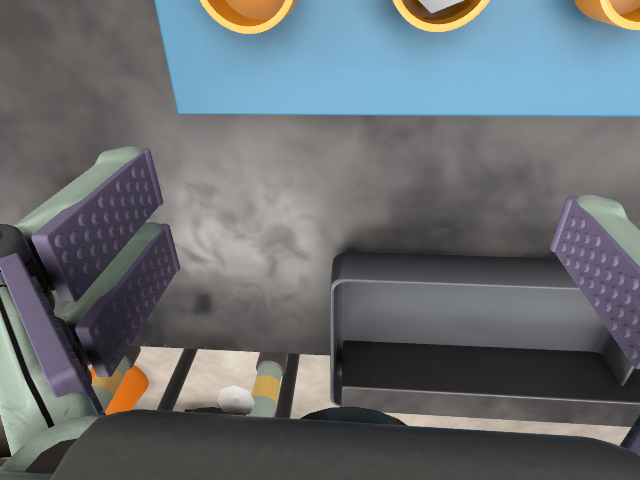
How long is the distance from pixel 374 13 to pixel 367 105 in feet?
0.150

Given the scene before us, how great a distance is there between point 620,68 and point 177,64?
23.2cm

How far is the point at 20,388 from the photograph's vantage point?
58mm

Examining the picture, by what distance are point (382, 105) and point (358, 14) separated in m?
0.048

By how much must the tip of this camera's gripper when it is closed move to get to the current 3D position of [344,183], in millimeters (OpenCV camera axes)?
(5, -30, 148)

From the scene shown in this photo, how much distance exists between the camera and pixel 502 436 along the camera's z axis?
2.2cm

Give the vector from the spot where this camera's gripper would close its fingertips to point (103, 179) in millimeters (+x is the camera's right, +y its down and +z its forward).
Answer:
(-65, -8, -26)

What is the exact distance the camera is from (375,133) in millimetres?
260

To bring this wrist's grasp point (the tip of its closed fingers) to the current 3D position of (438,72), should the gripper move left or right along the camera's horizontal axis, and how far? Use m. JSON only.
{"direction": "right", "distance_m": 0.052}

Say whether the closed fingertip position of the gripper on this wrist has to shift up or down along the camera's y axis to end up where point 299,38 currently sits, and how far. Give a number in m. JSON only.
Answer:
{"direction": "up", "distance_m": 0.097}

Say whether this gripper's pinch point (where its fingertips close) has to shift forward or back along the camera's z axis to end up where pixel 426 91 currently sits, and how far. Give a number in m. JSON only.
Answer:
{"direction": "forward", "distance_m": 0.098}

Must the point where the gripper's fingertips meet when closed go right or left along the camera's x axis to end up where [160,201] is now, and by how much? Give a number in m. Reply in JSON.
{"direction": "left", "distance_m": 0.060}

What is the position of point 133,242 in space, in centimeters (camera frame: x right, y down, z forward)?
(-5.6, 0.1, 12.8)

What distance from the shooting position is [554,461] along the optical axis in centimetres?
2.1

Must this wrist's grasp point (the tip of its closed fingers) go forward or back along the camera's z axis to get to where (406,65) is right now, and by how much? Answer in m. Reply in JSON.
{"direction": "forward", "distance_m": 0.092}

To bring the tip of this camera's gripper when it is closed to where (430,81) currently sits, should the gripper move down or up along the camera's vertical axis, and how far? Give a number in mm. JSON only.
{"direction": "up", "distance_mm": 78}

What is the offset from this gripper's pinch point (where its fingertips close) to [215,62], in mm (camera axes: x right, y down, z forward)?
(-68, -89, 98)

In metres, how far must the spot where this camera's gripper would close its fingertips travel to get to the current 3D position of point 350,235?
0.171

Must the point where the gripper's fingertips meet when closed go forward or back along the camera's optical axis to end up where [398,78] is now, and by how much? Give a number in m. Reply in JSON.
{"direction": "forward", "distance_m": 0.095}

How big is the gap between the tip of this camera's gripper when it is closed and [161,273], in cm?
6.4
